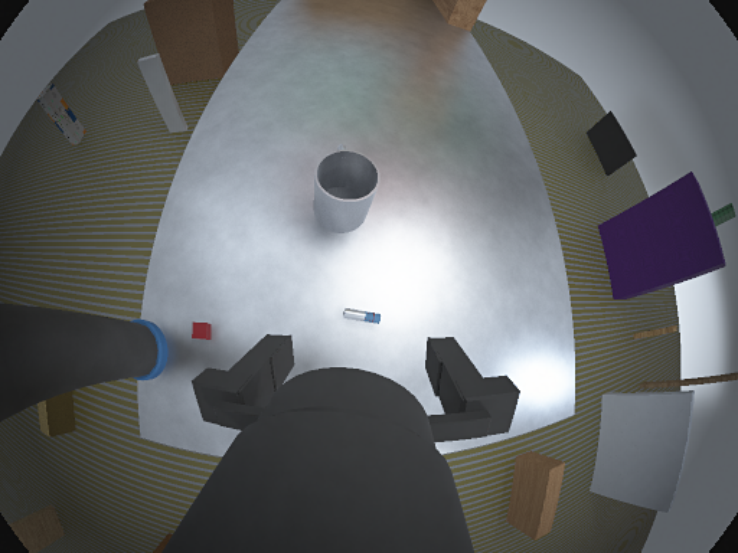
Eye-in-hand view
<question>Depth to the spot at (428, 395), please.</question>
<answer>36.7 cm</answer>
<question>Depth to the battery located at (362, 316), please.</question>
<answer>36.6 cm</answer>
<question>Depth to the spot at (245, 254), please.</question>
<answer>37.0 cm</answer>
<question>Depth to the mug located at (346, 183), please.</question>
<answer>41.5 cm</answer>
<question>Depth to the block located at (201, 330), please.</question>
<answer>31.3 cm</answer>
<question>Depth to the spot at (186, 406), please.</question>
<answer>29.4 cm</answer>
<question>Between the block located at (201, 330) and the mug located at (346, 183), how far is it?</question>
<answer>30.8 cm</answer>
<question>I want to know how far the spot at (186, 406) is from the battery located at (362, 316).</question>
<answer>29.0 cm</answer>
